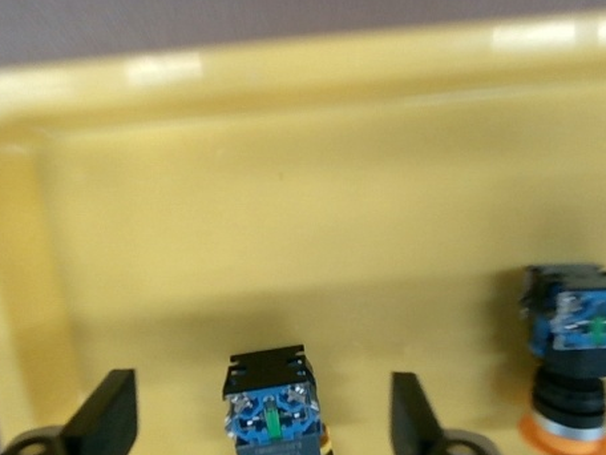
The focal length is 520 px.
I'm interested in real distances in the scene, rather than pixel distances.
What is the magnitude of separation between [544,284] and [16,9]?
0.229 metres

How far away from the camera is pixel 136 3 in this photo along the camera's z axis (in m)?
0.184

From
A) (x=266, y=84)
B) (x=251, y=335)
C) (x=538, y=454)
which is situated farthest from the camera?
(x=538, y=454)

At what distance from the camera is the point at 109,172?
200 mm

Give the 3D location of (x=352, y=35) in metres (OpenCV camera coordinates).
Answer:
(0.019, -0.073, 0.192)

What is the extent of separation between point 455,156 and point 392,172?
0.026m

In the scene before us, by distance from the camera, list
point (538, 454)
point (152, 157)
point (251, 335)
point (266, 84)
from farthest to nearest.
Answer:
point (538, 454) > point (251, 335) > point (152, 157) > point (266, 84)

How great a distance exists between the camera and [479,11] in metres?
0.192

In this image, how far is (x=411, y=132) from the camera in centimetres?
20.4

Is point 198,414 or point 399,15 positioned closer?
point 399,15

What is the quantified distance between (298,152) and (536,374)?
5.55 inches

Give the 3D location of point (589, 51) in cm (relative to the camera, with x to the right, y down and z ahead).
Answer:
(10.2, -6.2, 17.8)

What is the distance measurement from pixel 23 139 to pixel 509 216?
7.56 inches

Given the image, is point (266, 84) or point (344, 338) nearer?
point (266, 84)

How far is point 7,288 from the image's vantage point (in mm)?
186

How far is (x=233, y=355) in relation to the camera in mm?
226

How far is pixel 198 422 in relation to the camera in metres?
0.236

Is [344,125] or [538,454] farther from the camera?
[538,454]

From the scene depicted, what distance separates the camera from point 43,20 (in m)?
0.184

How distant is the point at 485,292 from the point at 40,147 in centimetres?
19.1

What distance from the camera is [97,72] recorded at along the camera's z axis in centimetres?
16.7

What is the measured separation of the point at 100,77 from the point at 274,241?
91mm

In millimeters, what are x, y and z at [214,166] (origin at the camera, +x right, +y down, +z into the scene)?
(-35, -24, 203)
